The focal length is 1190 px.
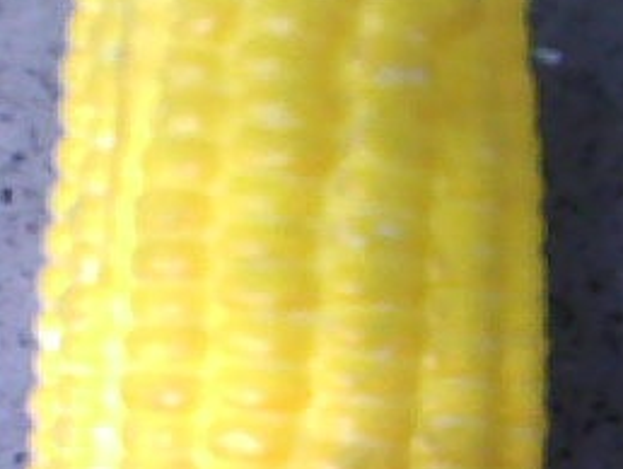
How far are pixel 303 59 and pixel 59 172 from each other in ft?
0.08

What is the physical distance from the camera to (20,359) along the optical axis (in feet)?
0.48

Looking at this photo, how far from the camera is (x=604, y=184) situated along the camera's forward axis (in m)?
0.15

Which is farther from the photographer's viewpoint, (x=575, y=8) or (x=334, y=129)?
(x=575, y=8)

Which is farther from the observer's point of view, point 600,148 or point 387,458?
point 600,148

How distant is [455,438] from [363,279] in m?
0.01

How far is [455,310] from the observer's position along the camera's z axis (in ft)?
0.31

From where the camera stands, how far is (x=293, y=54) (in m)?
0.10

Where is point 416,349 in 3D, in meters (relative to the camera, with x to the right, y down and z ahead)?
(0.008, 0.009, 0.092)

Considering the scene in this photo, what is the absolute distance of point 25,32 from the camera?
0.15 metres

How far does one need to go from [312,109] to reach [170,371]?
0.02 metres

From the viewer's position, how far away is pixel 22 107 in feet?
0.49

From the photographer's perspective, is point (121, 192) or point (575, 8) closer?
point (121, 192)

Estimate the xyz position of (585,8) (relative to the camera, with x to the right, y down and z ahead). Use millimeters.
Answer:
(33, -27, 149)

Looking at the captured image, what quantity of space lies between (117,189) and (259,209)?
0.042 ft

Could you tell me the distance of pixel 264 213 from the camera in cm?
9.2

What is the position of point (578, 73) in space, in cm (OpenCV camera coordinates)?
(3.2, -1.9, 14.8)

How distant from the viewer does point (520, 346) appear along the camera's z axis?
0.327 feet

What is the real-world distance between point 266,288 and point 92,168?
0.066 feet

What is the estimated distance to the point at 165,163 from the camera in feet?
0.31
